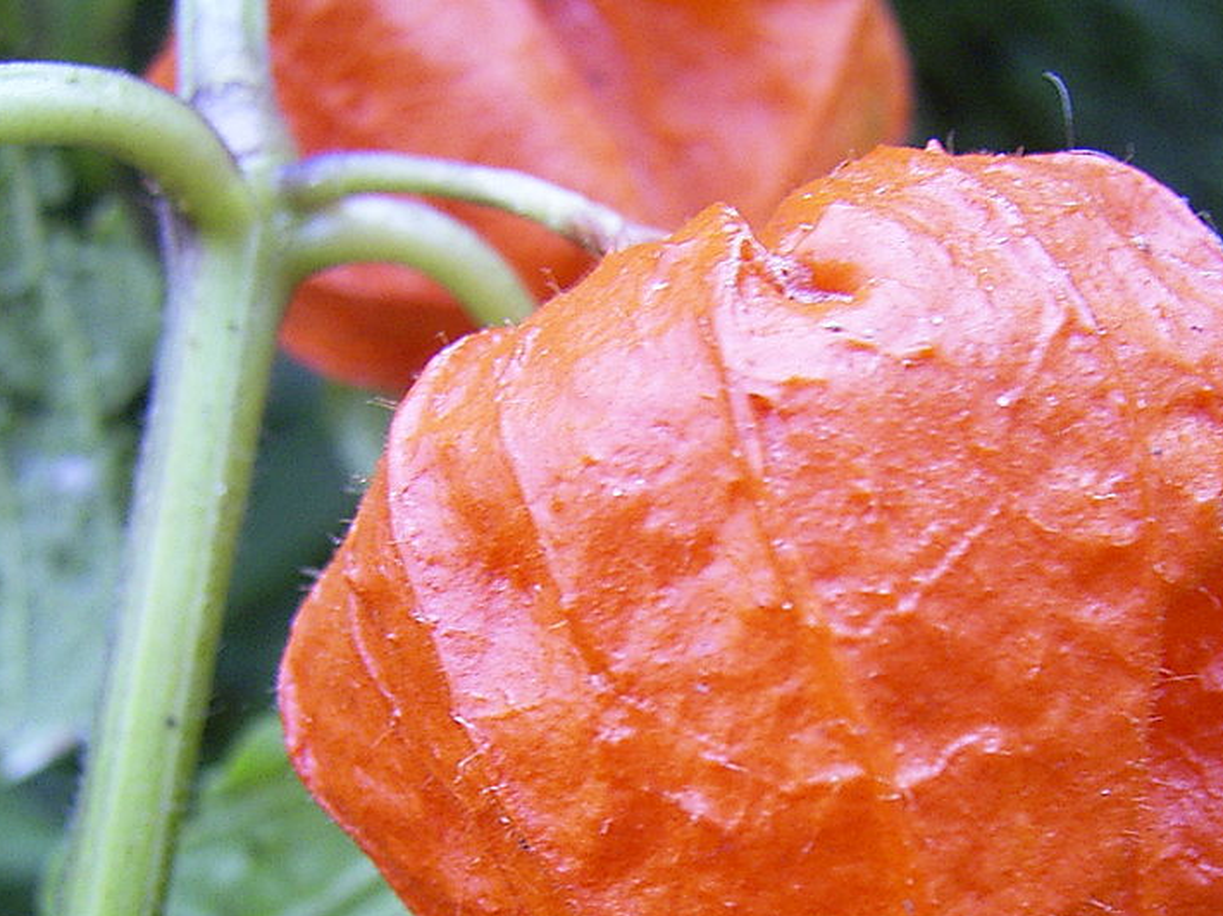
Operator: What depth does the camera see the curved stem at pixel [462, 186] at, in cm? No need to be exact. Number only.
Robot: 13
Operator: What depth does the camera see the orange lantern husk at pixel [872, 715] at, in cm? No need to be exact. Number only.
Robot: 10
